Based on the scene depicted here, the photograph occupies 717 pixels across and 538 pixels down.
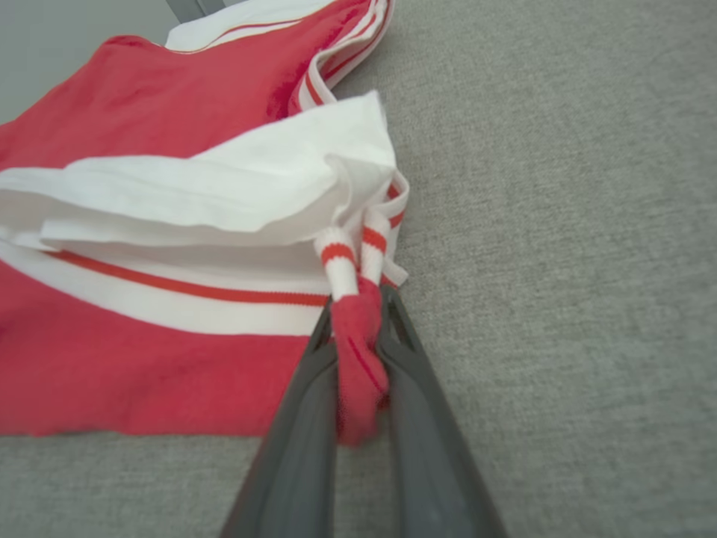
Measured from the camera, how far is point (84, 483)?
100 millimetres

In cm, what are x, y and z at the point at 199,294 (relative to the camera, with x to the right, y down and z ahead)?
(-4.7, 0.8, 10.7)

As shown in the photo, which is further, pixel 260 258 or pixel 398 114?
pixel 398 114

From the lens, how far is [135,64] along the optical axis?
211 mm

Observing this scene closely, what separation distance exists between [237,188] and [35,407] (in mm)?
92

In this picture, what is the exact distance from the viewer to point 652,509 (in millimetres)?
70

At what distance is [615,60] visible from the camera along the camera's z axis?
133mm

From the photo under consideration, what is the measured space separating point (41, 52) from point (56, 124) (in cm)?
54.9

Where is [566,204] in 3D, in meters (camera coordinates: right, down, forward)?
(0.059, -0.018, 0.106)

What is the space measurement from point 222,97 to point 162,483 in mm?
154

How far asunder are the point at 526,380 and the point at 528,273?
0.028 metres

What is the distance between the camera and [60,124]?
20.0cm

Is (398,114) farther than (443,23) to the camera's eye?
No

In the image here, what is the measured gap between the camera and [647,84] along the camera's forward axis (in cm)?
12.3

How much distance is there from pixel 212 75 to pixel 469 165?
0.143 meters

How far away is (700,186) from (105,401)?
0.577 feet

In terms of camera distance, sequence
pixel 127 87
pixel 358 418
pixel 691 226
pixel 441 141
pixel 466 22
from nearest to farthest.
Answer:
pixel 358 418, pixel 691 226, pixel 441 141, pixel 466 22, pixel 127 87

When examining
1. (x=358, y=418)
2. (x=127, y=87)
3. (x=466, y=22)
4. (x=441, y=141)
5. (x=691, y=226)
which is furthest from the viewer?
(x=127, y=87)

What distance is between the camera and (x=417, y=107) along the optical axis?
0.478 ft

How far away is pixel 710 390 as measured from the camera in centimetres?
7.6

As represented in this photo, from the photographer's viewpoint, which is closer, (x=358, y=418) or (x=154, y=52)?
(x=358, y=418)

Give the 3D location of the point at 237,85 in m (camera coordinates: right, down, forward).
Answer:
(-0.056, -0.085, 0.167)

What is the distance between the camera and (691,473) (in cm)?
7.1
